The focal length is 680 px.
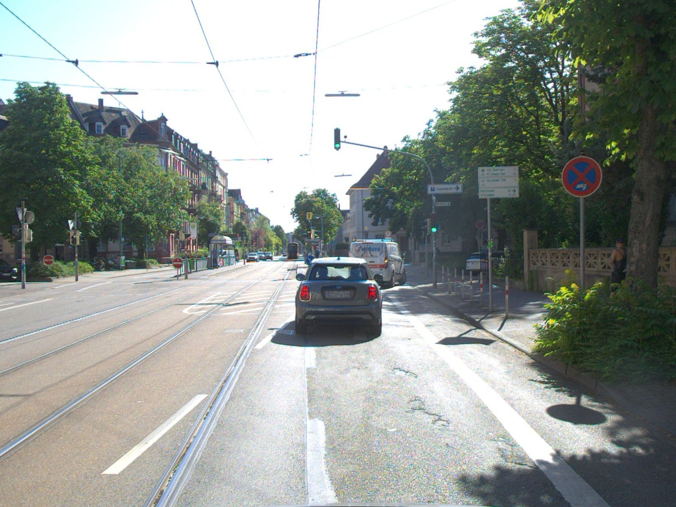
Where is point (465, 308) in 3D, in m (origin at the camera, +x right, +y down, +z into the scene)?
(3.34, 1.38, 17.85)

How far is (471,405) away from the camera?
6.93 m

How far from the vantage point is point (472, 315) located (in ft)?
54.0

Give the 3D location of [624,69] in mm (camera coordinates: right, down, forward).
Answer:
(3850, -2357, 9099)

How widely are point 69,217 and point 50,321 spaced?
36.1 metres

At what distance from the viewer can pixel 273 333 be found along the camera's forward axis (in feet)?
41.3

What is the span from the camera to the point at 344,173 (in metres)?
63.7

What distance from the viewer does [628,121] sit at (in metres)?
9.14

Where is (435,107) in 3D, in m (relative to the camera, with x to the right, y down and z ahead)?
(8.11, -11.53, 56.25)

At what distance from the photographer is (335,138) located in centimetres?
2879

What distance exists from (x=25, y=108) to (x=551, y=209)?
132ft

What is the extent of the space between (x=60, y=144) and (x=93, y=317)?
3647cm

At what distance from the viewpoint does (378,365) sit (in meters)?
9.25

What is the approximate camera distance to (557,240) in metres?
24.9

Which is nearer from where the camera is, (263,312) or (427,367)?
(427,367)

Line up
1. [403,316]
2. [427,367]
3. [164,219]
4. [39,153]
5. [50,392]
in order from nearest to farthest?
[50,392], [427,367], [403,316], [39,153], [164,219]

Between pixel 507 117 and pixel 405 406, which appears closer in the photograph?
pixel 405 406

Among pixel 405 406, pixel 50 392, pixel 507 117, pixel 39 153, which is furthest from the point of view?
pixel 39 153

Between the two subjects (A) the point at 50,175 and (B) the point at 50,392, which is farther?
(A) the point at 50,175

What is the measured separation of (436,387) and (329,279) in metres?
5.20

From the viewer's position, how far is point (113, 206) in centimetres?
5867

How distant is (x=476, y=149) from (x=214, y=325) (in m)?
29.6

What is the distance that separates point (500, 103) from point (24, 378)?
97.8ft
